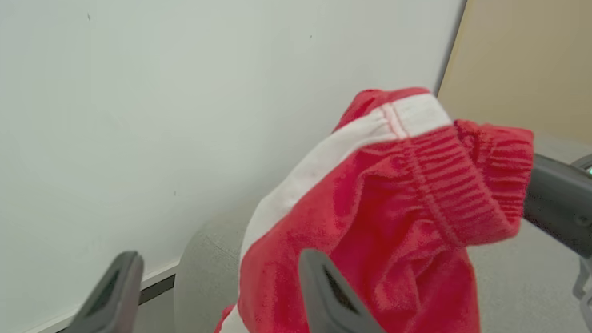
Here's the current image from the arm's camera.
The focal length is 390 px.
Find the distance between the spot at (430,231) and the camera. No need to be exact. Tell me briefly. I'd say 0.14 m.
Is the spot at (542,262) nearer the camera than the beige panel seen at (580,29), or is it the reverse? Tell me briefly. That's the spot at (542,262).
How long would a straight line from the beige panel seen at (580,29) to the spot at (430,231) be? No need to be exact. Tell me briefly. Around 1.58 m.
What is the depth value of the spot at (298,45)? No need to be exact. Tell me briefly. 0.99 m or so.
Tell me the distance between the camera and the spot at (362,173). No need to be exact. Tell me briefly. Somewhere near 0.14 m.
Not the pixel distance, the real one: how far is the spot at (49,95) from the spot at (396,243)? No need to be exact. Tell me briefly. 0.59 m
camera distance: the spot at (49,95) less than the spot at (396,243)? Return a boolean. False
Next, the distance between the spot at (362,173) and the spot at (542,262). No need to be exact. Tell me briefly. 0.52 m or so.
